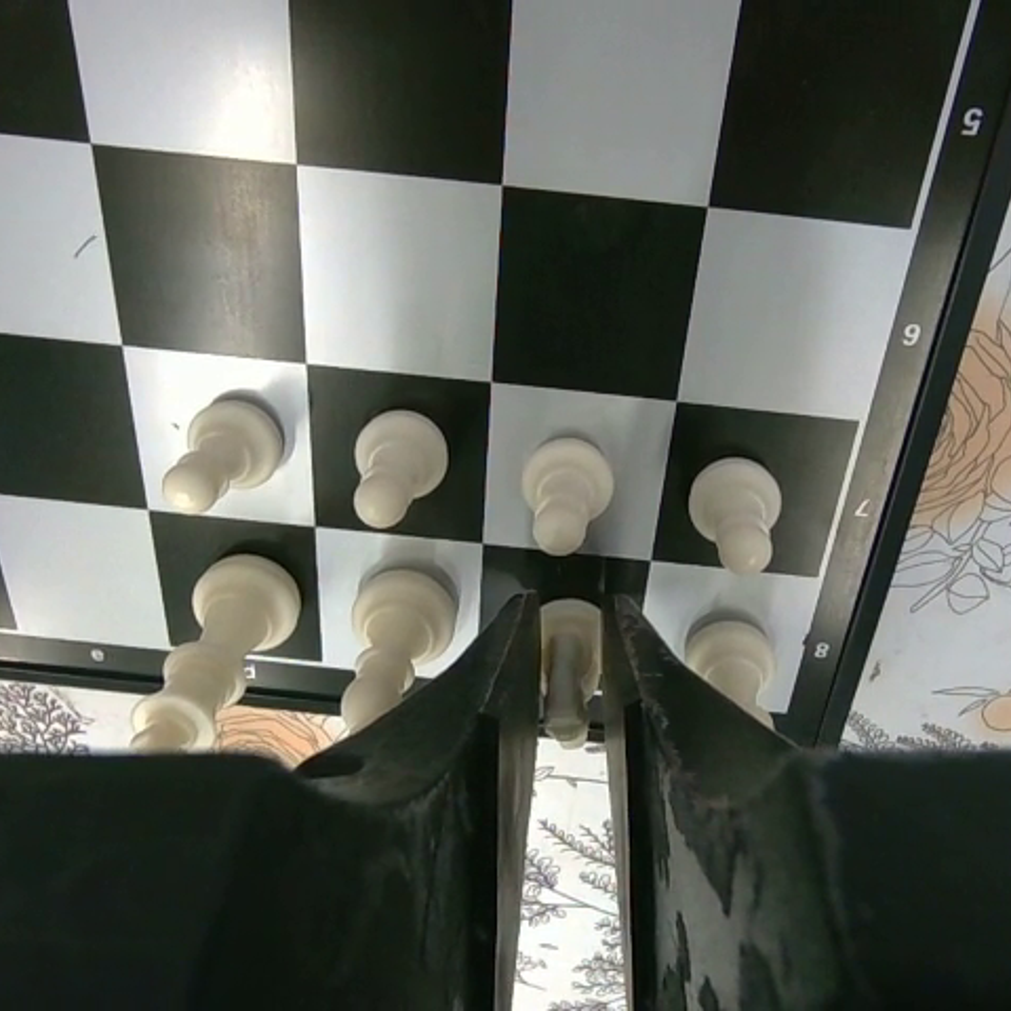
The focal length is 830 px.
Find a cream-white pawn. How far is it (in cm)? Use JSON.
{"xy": [236, 443], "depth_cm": 13.8}
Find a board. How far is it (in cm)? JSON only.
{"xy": [662, 232], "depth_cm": 12.8}
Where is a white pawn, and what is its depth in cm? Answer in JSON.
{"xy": [731, 496], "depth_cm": 13.9}
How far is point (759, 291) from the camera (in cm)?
13.2
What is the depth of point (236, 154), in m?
0.124
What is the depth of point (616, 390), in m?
0.140
